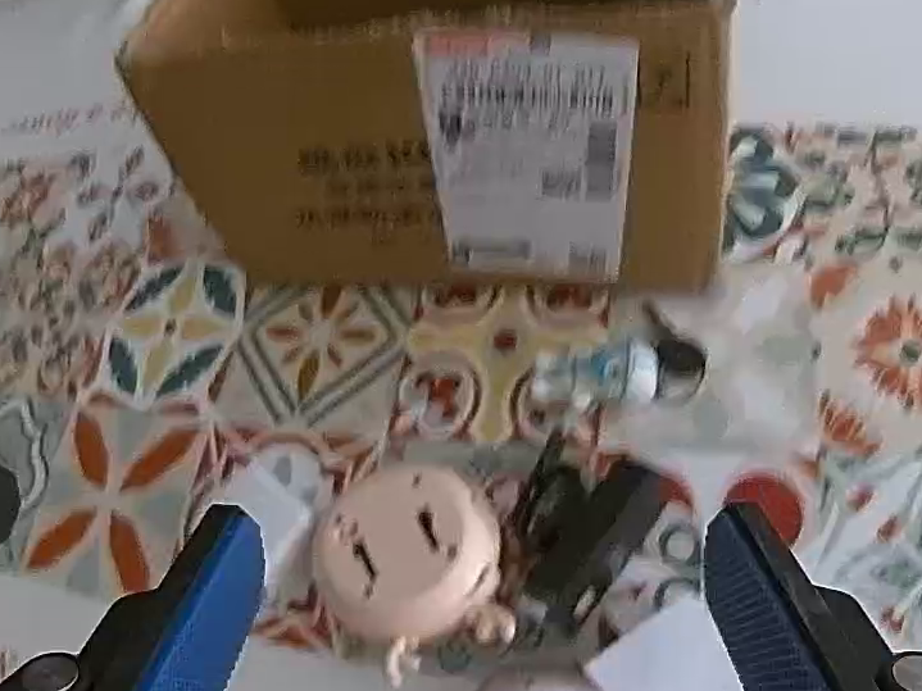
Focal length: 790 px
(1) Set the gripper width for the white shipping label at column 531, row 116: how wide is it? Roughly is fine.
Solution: approximately 7 cm
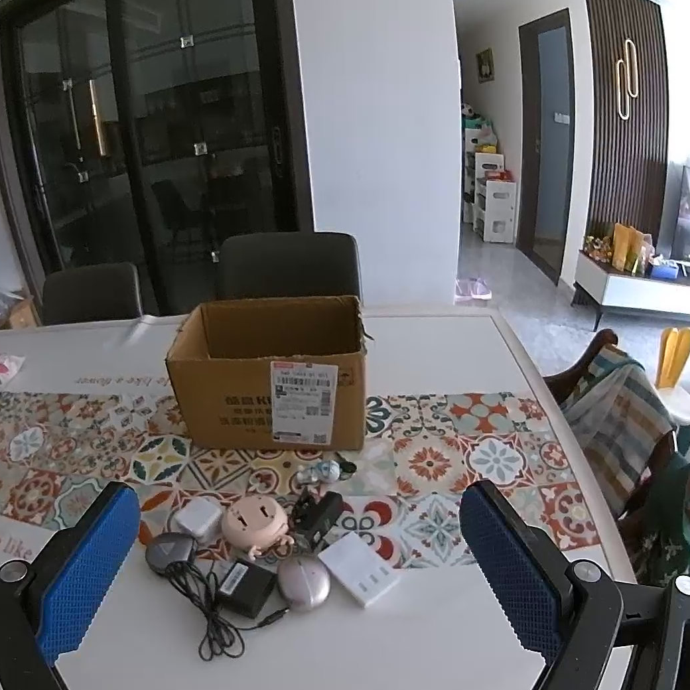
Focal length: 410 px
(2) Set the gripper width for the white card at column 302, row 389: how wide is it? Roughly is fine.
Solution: approximately 7 cm
